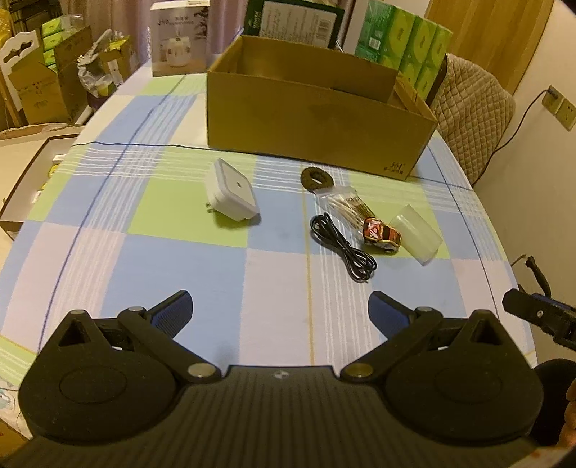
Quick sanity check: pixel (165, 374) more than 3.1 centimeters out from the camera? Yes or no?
Yes
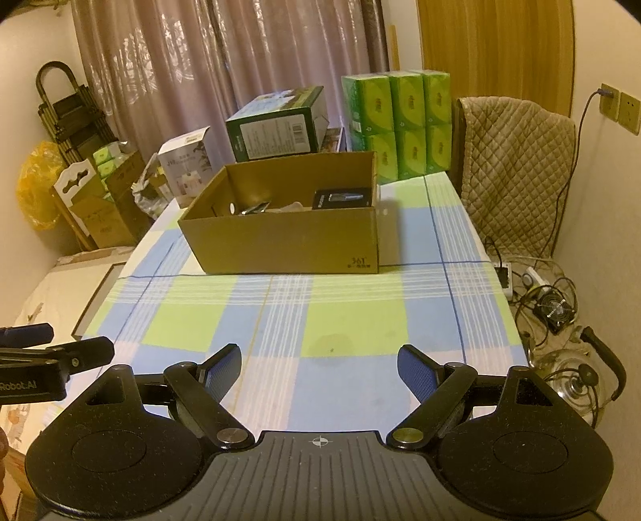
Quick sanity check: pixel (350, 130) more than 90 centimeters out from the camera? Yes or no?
No
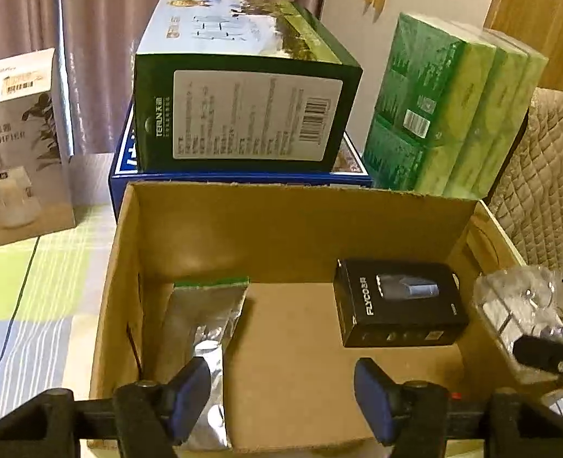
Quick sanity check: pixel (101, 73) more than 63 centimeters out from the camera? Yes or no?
Yes
